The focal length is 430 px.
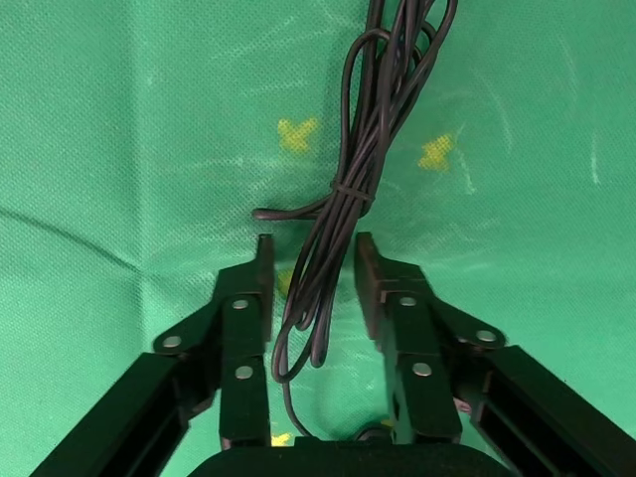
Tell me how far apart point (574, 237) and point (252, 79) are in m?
0.149

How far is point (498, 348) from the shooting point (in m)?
0.093

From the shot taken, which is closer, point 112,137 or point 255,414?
point 255,414

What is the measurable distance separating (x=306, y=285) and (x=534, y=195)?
4.06 inches

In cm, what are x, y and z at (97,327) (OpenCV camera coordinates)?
(-8.4, 3.4, 15.9)

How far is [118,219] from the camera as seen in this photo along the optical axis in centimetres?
14.7

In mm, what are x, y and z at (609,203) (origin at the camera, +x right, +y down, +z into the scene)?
(122, -15, 190)

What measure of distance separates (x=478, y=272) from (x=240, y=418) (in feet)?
0.460

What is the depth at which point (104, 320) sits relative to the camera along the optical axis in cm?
15.8

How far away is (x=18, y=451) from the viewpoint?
169 millimetres

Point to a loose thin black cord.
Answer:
(342, 199)

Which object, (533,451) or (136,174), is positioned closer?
(533,451)

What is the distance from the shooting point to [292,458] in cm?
6.2

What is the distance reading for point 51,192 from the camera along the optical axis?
0.457ft

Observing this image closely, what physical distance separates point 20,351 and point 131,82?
109 mm

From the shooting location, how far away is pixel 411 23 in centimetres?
13.9

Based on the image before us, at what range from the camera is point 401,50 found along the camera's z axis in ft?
0.463

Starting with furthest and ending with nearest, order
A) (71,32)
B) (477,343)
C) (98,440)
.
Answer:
(71,32)
(477,343)
(98,440)
